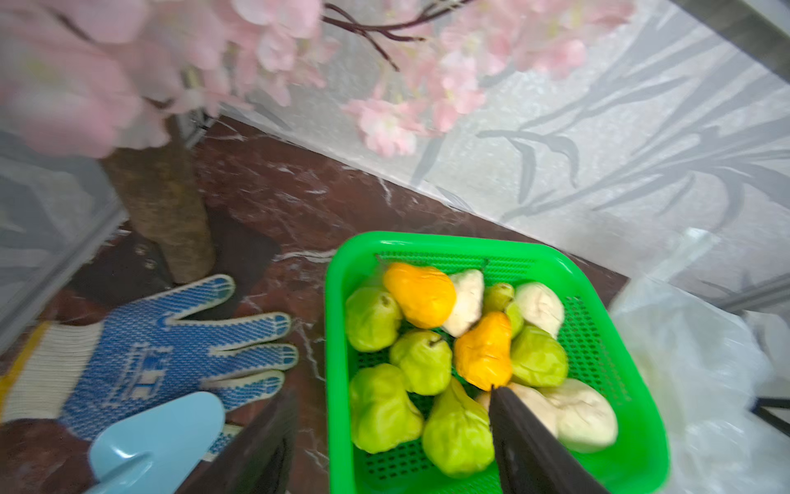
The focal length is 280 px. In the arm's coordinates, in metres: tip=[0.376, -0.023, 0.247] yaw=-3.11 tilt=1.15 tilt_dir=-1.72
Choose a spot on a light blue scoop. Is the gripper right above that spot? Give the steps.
Light blue scoop: at (157, 436)
Going straight down, the gripper lands at: (307, 444)
Error right in the image ≈ -0.123 m
Error up in the image ≈ 0.003 m
Image right, in the arm's axes = (cos(yaw), sin(yaw)) = (cos(-3.11), sin(-3.11)) = (-1.000, -0.032)
Image up, in the arm's axes = (-sin(yaw), cos(yaw)) = (0.032, -1.000)
Move = error right × image right + error up × image up = -0.123 × (-1.000, -0.032) + 0.003 × (0.032, -1.000) = (0.123, 0.001) m
Target = tip + move = (0.376, -0.023) + (0.123, 0.001) = (0.499, -0.022) m
Distance to move = √(0.123² + 0.001²) = 0.123 m
Lined up (within 0.02 m)? 0.123 ≥ 0.02, so no
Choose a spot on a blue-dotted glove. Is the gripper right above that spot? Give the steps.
Blue-dotted glove: at (149, 355)
Going straight down, the gripper lands at: (307, 444)
Error right in the image ≈ -0.157 m
Error up in the image ≈ 0.063 m
Image right, in the arm's axes = (cos(yaw), sin(yaw)) = (cos(-3.11), sin(-3.11)) = (-1.000, -0.032)
Image up, in the arm's axes = (-sin(yaw), cos(yaw)) = (0.032, -1.000)
Move = error right × image right + error up × image up = -0.157 × (-1.000, -0.032) + 0.063 × (0.032, -1.000) = (0.159, -0.058) m
Target = tip + move = (0.376, -0.023) + (0.159, -0.058) = (0.535, -0.081) m
Distance to move = √(0.159² + (-0.058)²) = 0.169 m
Lined up (within 0.02 m)? 0.169 ≥ 0.02, so no
